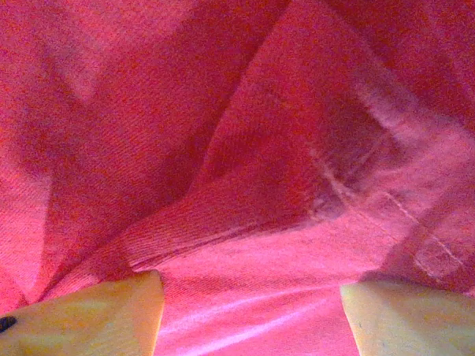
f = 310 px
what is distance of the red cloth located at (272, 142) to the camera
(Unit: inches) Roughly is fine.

3 inches.

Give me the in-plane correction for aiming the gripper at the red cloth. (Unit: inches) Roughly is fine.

Right: 0 inches / up: 2 inches.

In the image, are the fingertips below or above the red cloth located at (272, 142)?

Below.

